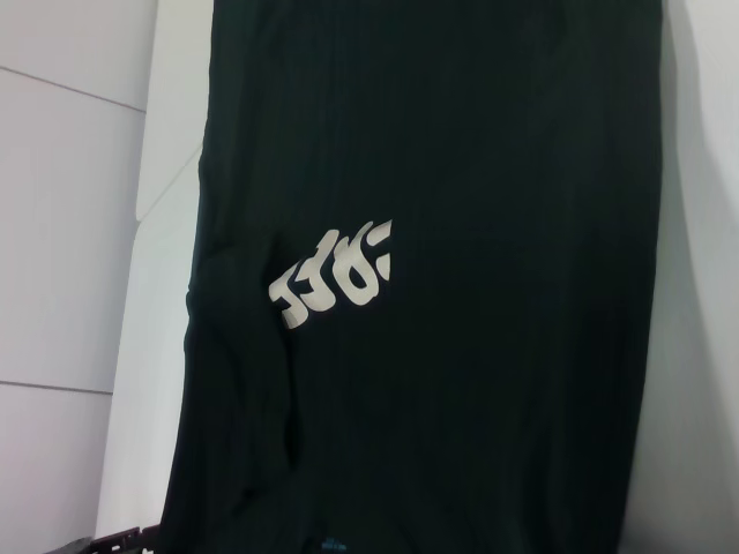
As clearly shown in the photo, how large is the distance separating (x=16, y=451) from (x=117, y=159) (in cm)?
39.8

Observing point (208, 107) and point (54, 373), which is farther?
point (54, 373)

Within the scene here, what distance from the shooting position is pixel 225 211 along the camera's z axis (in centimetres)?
57.4

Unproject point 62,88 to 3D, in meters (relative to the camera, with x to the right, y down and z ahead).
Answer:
(-0.418, -0.257, 0.946)

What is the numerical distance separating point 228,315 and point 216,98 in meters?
0.265

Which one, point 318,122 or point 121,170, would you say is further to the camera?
point 121,170

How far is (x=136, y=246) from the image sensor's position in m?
0.871

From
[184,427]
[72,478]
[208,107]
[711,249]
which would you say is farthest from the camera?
[72,478]

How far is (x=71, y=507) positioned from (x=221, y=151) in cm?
50.4

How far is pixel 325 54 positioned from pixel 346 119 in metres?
0.070

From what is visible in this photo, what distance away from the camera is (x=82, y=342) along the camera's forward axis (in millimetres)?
900

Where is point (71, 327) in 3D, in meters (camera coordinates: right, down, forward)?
(-0.386, 0.059, 0.895)

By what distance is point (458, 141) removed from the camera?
32.4 cm

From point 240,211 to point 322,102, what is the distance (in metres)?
0.131

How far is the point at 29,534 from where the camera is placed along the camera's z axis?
2.690 feet

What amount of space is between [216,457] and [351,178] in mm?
217

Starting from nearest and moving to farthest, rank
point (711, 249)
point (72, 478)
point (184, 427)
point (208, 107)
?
point (711, 249), point (184, 427), point (208, 107), point (72, 478)

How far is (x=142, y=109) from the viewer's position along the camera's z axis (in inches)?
39.57

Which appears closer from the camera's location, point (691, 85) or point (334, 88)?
point (691, 85)

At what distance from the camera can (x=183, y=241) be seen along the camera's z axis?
2.340 feet

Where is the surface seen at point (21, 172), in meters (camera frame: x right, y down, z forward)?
(-0.449, -0.137, 0.896)

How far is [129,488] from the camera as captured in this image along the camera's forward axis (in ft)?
2.289

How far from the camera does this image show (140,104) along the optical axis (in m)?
1.004
